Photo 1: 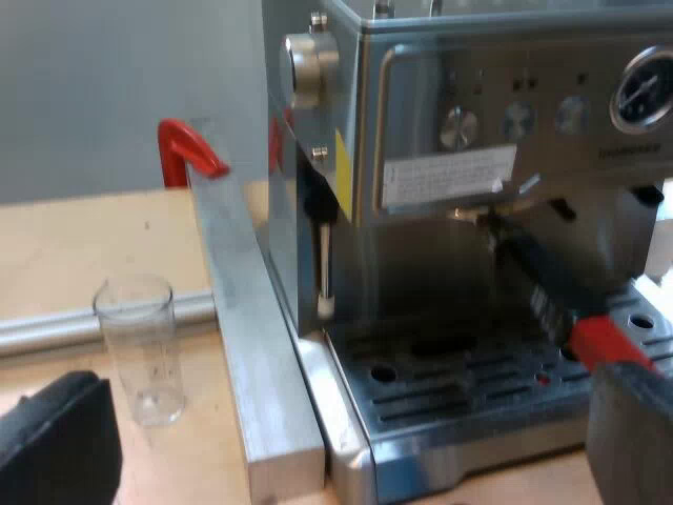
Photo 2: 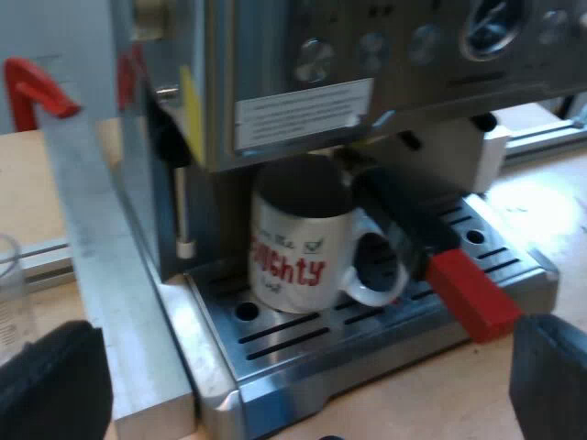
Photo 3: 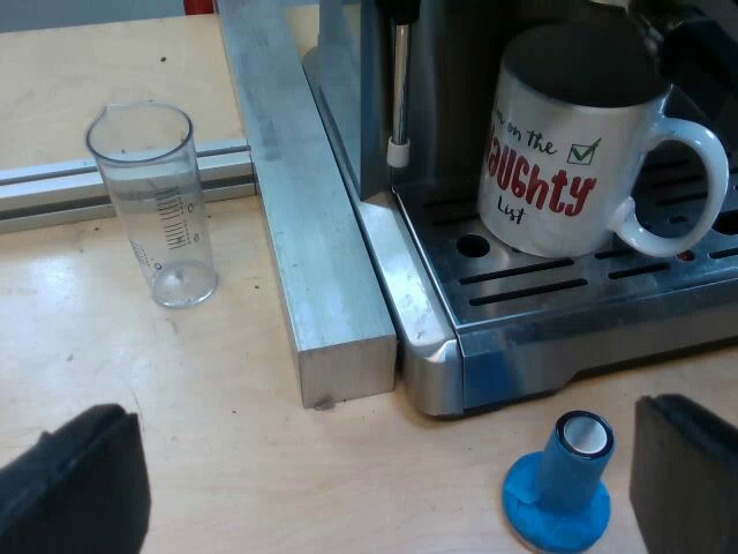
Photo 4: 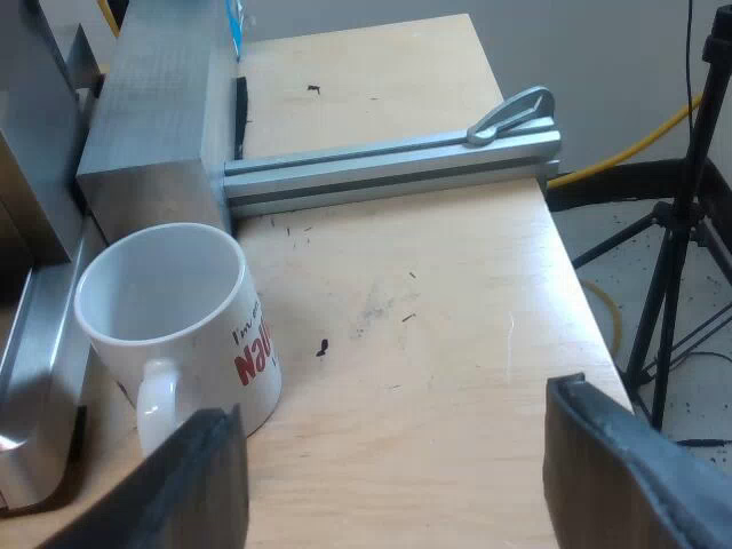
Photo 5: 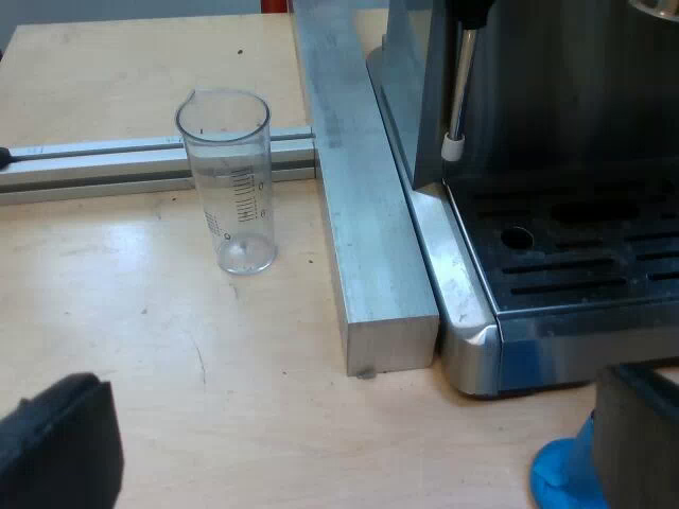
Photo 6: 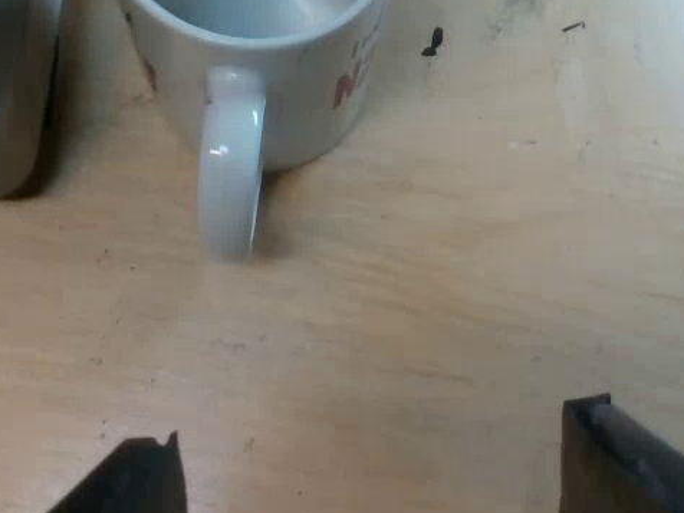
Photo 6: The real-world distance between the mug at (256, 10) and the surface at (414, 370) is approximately 14.7 centimeters.
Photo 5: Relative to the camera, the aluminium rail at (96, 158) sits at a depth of 47.7 centimeters.
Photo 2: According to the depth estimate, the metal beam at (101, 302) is 42.1 centimeters from the camera.
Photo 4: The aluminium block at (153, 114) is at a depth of 46.8 centimeters.
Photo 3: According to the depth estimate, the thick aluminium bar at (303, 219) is 40.7 centimeters from the camera.
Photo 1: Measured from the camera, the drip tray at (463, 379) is 46.1 centimeters away.
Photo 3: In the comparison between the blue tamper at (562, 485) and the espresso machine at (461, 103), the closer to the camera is the blue tamper.
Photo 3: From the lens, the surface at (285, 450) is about 36.4 centimeters away.
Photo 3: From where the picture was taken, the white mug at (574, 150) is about 32.5 centimeters away.
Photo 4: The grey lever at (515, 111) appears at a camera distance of 50.2 centimeters.
